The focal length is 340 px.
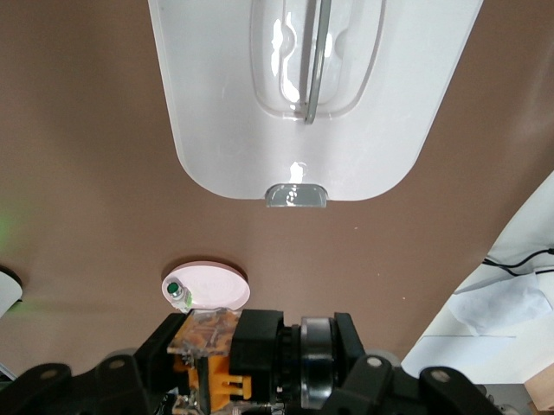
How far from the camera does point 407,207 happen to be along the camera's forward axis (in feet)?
1.922

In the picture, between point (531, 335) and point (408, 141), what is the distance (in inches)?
39.18

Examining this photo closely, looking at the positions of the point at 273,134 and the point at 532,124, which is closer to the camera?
the point at 273,134

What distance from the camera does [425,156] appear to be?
0.513 metres

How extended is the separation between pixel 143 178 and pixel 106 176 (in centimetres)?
5.6

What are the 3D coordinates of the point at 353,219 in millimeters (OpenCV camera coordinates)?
(132, 14, 601)

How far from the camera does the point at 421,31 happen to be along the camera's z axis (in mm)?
250

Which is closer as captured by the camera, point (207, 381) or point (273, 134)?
point (207, 381)

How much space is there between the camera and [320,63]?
0.254m

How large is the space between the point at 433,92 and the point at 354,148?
80mm

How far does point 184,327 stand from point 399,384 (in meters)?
0.085

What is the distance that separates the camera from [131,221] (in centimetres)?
58.3

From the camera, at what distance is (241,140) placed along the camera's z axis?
306mm

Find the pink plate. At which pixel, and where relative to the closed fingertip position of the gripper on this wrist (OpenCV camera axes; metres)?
[212, 286], offset (-0.132, 0.098, 0.547)

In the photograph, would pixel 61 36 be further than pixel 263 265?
No

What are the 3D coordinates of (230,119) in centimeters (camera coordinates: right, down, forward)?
(-4.3, -8.0, 29.2)

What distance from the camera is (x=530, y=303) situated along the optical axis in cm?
82.8

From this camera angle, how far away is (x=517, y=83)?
437mm

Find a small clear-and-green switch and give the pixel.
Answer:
(177,293)
